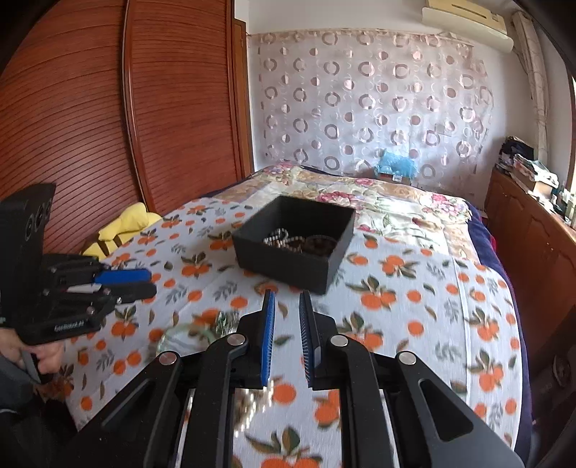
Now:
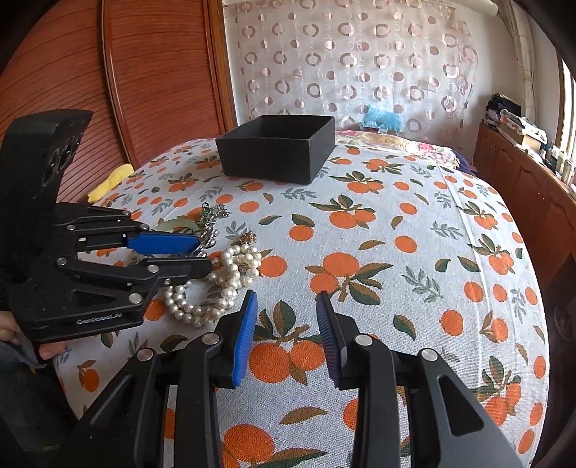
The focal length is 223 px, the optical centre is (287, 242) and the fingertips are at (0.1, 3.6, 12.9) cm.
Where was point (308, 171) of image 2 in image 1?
[324, 285]
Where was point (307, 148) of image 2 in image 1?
[326, 267]
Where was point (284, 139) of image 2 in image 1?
[303, 254]
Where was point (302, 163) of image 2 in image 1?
[320, 278]
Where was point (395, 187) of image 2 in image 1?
[407, 299]
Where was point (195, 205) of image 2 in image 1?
[209, 304]
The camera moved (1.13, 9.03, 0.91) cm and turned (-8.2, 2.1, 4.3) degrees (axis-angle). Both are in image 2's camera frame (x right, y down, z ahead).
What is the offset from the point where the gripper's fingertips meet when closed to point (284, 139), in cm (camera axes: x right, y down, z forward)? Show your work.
Match in image 1: (303, 254)
Lens distortion: too large to triangulate
Depth by eye: about 22.2 cm
Right of the camera: about -0.2 cm
Down from the camera: about -11.2 cm
Offset = (right, down, depth) - fingertips = (-0.2, -11.2, 22.2) - (0.1, 3.6, 12.9) = (-0.3, -14.8, 9.3) cm
Between the fingers? no
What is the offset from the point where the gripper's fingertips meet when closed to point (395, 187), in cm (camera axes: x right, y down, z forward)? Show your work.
Match in image 1: (407, 299)
Lens distortion: too large to triangulate
Depth by eye: about 24.0 cm
Right of the camera: about 13.2 cm
Down from the camera: about -6.7 cm
Offset = (right, down, depth) - fingertips = (13.2, -6.7, 24.0) - (0.1, 3.6, 12.9) = (13.1, -10.3, 11.1) cm
Between the fingers? no
